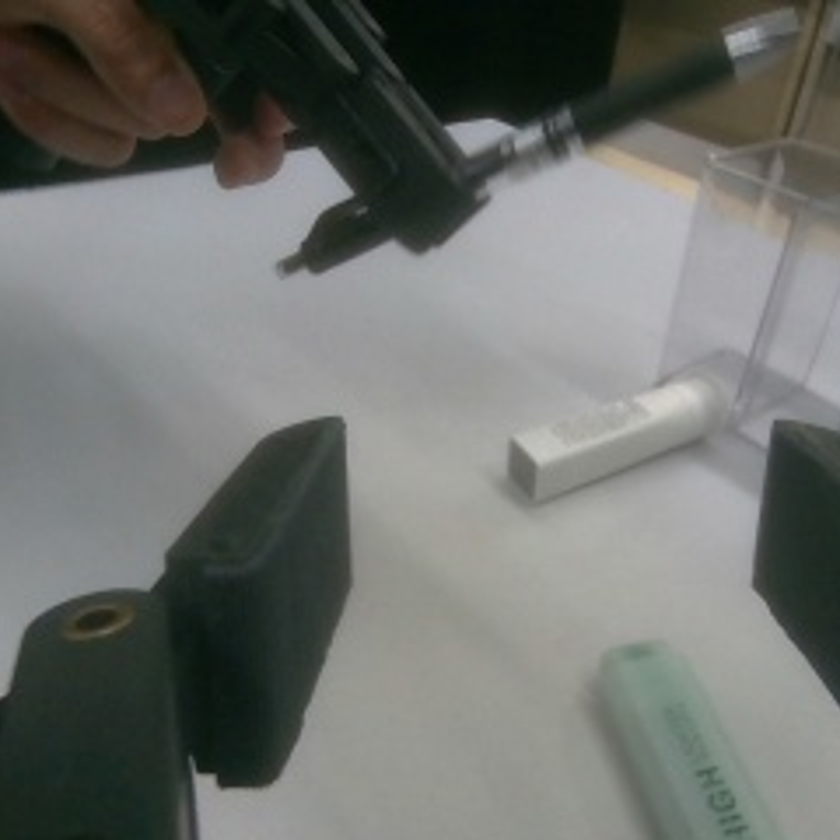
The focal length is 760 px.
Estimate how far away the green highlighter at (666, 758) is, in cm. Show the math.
Actual size ≈ 2.4 cm
Edge pixels: (634, 775), (722, 731)
Apparent size = √((722 - 634)² + (775 - 731)²) = 98 px
Depth = focal length · actual size / apparent size = 760 · 2.4 / 98 = 18.6 cm
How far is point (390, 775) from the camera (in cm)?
18.8
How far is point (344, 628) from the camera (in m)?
0.222
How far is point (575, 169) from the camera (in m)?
0.569
